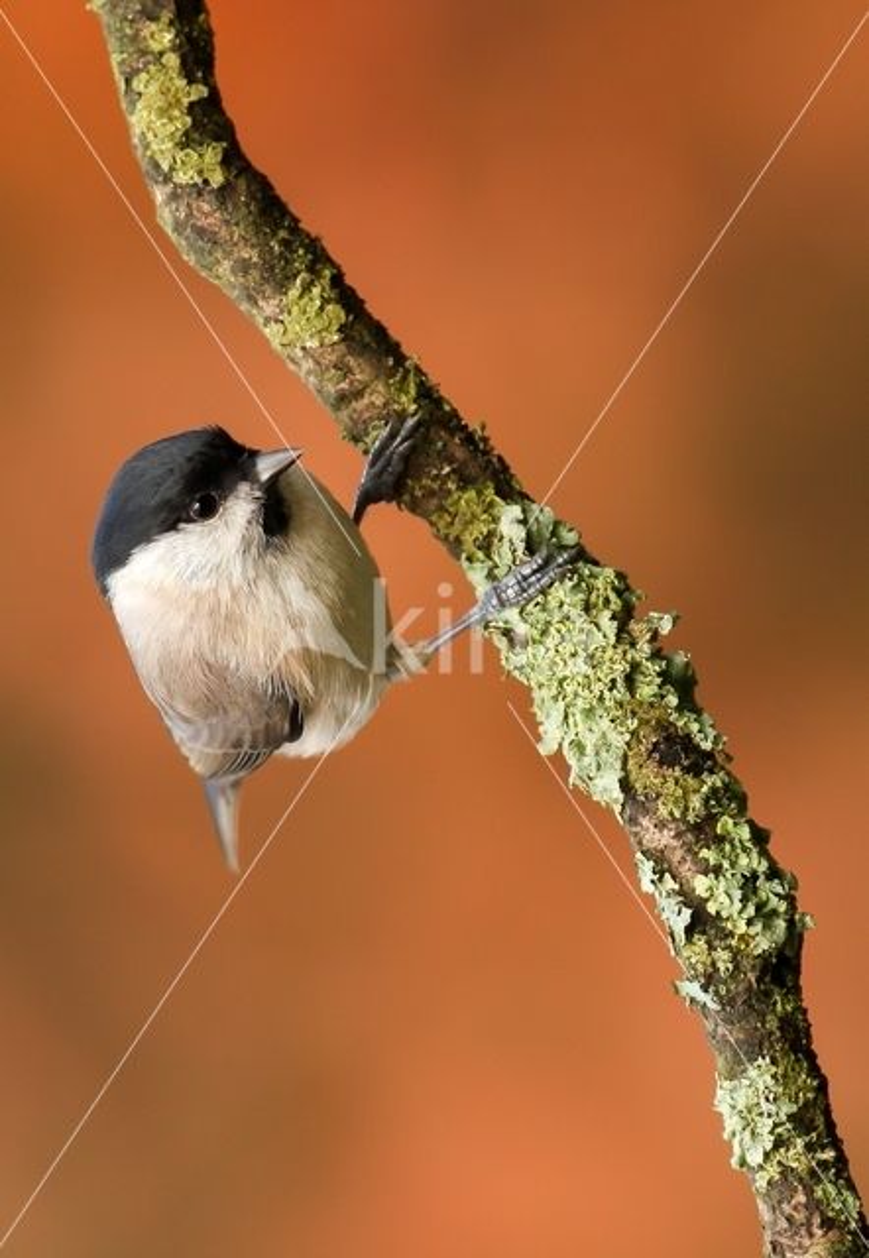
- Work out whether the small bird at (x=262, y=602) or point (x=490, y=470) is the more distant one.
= small bird at (x=262, y=602)
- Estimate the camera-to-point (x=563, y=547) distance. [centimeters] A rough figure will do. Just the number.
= 26
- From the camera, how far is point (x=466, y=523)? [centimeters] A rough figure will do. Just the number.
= 26
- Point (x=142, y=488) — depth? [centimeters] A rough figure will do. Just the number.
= 28
